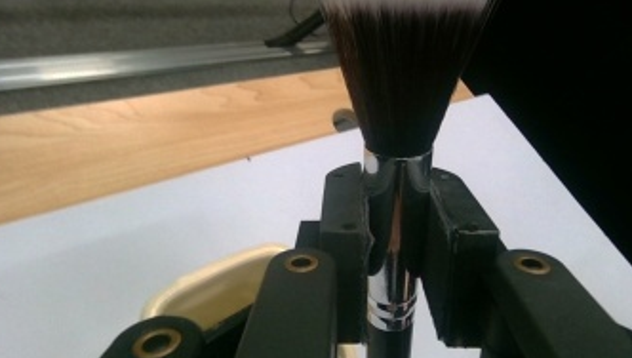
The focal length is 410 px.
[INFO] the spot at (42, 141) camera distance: 34 centimetres
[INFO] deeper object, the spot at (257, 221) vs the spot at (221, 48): The spot at (221, 48)
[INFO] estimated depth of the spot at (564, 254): 46 centimetres
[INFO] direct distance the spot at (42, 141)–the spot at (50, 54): 108 centimetres
